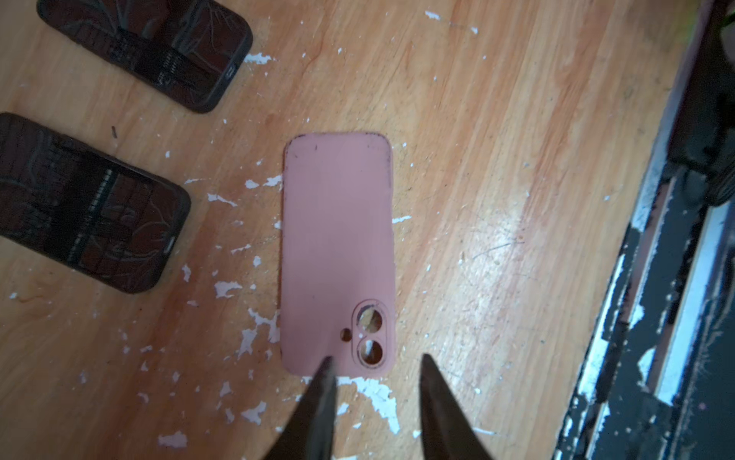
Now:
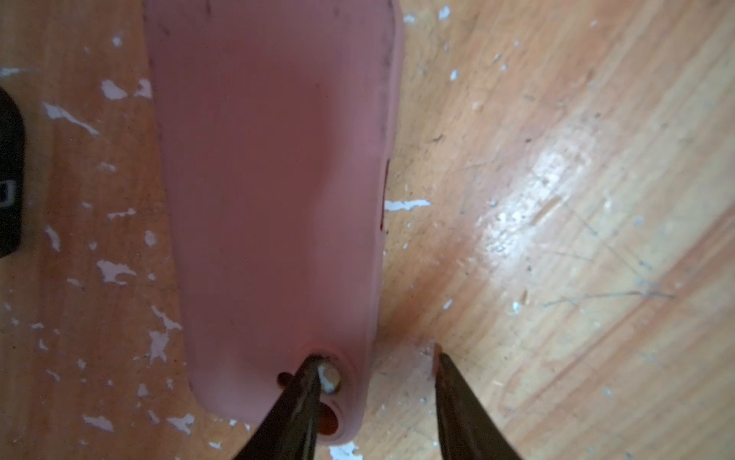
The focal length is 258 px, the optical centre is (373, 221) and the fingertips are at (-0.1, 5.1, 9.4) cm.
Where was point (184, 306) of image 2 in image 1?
[279, 296]
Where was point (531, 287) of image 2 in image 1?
[465, 250]
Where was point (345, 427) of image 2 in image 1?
[385, 357]
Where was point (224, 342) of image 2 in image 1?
[304, 316]
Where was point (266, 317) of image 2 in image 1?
[333, 290]
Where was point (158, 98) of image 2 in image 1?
[287, 182]
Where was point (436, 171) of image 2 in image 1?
[411, 202]
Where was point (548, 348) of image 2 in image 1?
[482, 282]
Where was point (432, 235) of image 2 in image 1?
[414, 232]
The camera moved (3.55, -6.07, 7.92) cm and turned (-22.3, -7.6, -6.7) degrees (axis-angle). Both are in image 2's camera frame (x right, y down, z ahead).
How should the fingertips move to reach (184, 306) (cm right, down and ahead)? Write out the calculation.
Same point in image 1: (279, 296)
Lens distortion: small
With the camera's turn undone = (279, 296) rotated by (22.3, 7.6, 6.7) degrees = (317, 184)
Shift in x = 317 - 184 = 133 px
Pixels from centre = 317 - 373 = -56 px
Depth = (focal length · move right - pixels from centre · move ahead) / shift = (258 · 3.55 - (-56) · 7.92) / 133 = (915.9 - (-443.52)) / 133 = 1359.42 / 133 = 10.2 cm
Right of the camera ≈ -7.5 cm
Down from the camera ≈ 3.1 cm
Offset = (right, down, depth) - fingertips = (-7.5, 3.1, 10.2) - (-0.1, 5.1, 9.4) = (-7.4, -2.0, 0.8) cm
Between the fingers? no
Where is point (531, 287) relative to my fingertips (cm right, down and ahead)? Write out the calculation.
Same point in image 1: (465, 250)
Lens distortion: small
With the camera's turn undone = (465, 250) rotated by (22.3, 7.6, 6.7) degrees = (511, 160)
Shift in y = 160 - 287 = -127 px
Pixels from centre = 160 - 221 = -61 px
Depth = (focal length · move down - pixels from centre · move ahead) / shift = (258 · (-6.07) - (-61) · 7.92) / (-127) = (-1566.06 - (-483.12)) / (-127) = -1082.94 / (-127) = 8.5 cm
Right of the camera = (x - centre x) · depth / focal length = (531 - 373) · 8.5 / 258 = 5.2 cm
Down from the camera = (y - centre y) · depth / focal length = (287 - 221) · 8.5 / 258 = 2.2 cm
Offset = (right, down, depth) - fingertips = (5.2, 2.2, 8.5) - (-0.1, 5.1, 9.4) = (5.3, -2.9, -0.9) cm
Between the fingers? no
